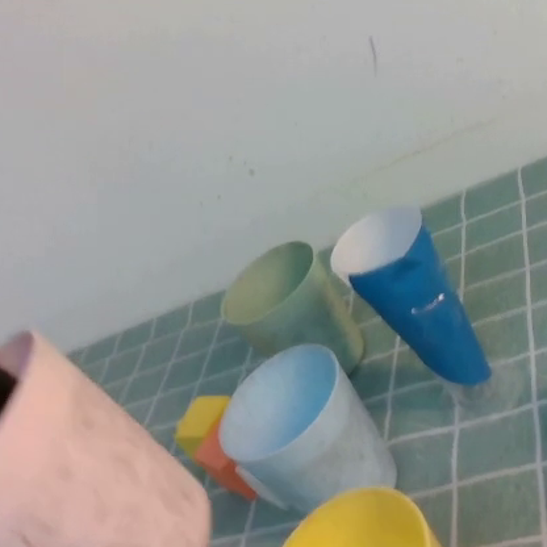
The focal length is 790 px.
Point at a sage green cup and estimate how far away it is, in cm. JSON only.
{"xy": [289, 301], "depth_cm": 51.5}
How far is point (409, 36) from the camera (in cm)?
60.3
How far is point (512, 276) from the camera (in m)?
0.551
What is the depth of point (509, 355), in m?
0.495
